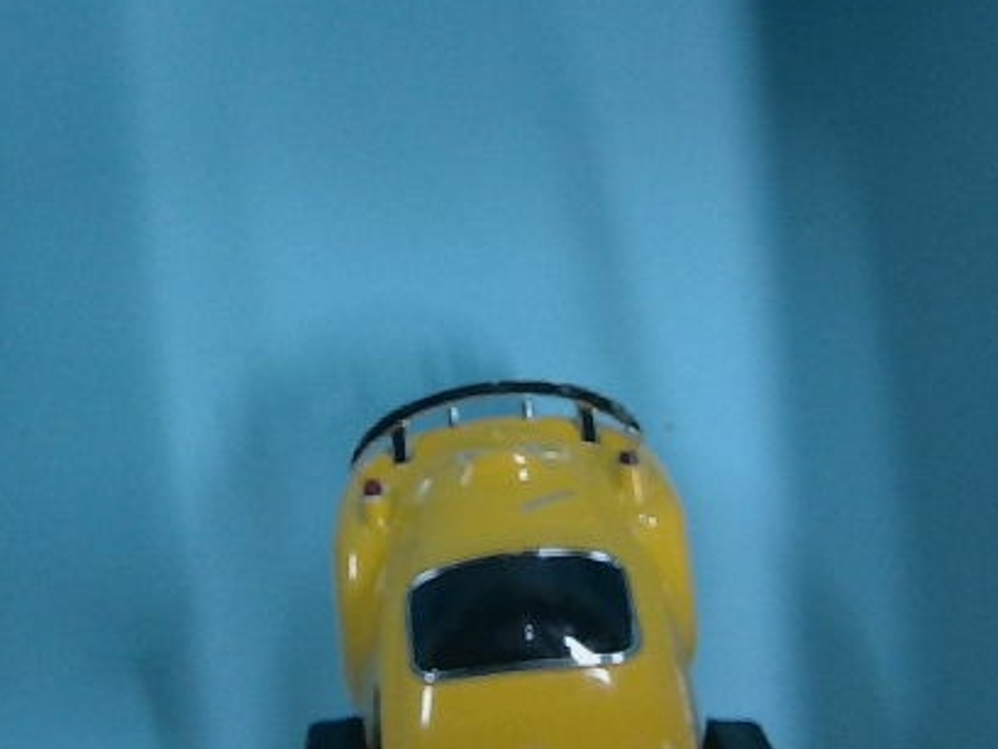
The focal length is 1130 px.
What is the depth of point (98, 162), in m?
0.180
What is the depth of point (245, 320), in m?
0.181
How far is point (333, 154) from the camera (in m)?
0.177
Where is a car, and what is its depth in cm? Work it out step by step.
Location: (511, 530)
Edge pixels: (349, 687), (685, 666)
Apparent size = √((685 - 349)² + (687 - 666)²) = 337 px
True size ≈ 4.4 cm
Depth = focal length · true size / apparent size = 1130 · 4.4 / 337 = 14.8 cm
